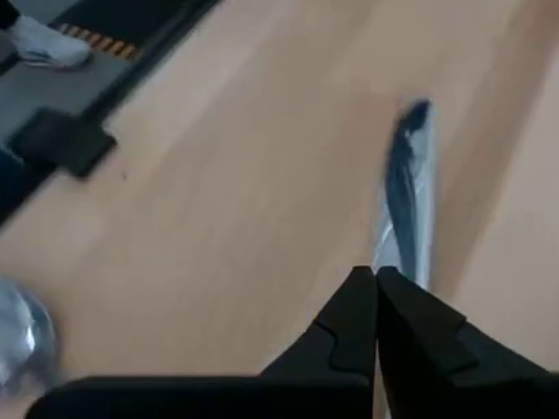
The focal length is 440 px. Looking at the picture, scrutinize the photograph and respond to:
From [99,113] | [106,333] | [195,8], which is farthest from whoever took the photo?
[195,8]

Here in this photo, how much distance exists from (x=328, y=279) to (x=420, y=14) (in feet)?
0.53

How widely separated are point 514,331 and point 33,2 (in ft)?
7.12

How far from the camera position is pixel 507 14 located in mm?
217

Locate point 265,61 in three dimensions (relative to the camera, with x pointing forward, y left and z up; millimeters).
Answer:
(237, 7, 79)

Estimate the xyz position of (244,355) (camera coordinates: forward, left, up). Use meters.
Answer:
(0.154, 0.012, -0.051)

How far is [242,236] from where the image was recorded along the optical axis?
18.1cm

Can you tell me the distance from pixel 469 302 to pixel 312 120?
10.9 cm

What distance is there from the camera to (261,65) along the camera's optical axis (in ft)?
0.78

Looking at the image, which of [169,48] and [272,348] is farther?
[169,48]

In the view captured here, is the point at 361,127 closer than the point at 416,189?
No

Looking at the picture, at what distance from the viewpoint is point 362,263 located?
162 mm

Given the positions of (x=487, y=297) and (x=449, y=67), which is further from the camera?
(x=449, y=67)

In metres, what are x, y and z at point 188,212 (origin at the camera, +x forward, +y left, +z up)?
(0.194, 0.038, -0.001)

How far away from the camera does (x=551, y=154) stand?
16.7cm

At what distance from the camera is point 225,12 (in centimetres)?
27.2

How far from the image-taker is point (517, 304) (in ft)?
0.46

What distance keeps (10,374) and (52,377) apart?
0.042ft

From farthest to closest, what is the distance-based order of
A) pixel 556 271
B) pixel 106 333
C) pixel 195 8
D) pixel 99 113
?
pixel 195 8, pixel 99 113, pixel 106 333, pixel 556 271

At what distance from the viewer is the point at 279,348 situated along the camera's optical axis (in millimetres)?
152

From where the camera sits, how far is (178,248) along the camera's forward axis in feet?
0.61

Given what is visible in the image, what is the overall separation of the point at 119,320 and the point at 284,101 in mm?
123

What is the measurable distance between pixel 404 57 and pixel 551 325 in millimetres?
144
